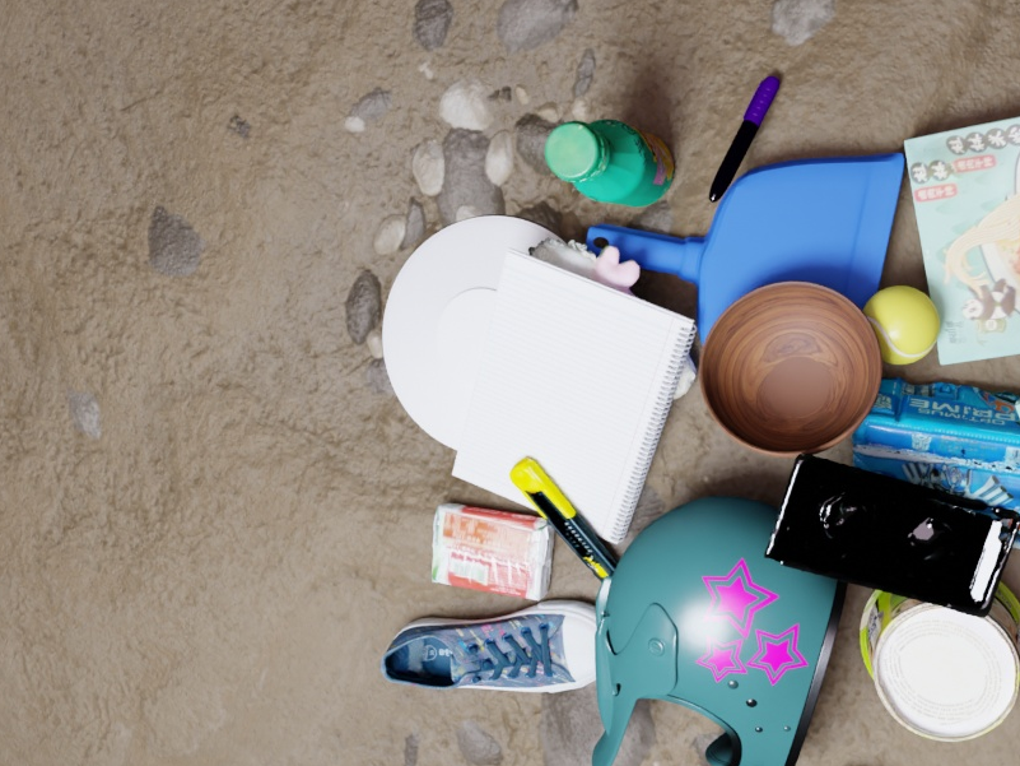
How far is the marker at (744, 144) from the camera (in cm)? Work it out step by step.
Edges: (776, 73), (711, 202)
Actual size parallel to the image plane ≈ 12.5 cm
Apparent size = √((776 − 711)² + (202 − 73)²) = 144 px
Focal length ≈ 1170 px
Distance from the camera = focal length × actual size / apparent size = 1170 × 12.5 / 144 = 101.6 cm
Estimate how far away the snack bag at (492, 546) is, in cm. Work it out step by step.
Edges: (432, 542), (552, 561)
Actual size parallel to the image plane ≈ 11.6 cm
Apparent size = √((552 − 432)² + (561 − 542)²) = 121 px
Distance from the camera = focal length × actual size / apparent size = 1170 × 11.6 / 121 = 112.2 cm
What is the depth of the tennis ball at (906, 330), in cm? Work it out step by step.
Edges: (887, 287), (919, 361)
Actual size parallel to the image plane ≈ 6.6 cm
Apparent size = √((919 − 887)² + (361 − 287)²) = 81 px
Distance from the camera = focal length × actual size / apparent size = 1170 × 6.6 / 81 = 95.3 cm
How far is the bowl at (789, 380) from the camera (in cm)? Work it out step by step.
Edges: (697, 368), (882, 368)
Actual size parallel to the image plane ≈ 15.2 cm
Apparent size = 882 − 697 = 185 px
Distance from the camera = focal length × actual size / apparent size = 1170 × 15.2 / 185 = 96.1 cm
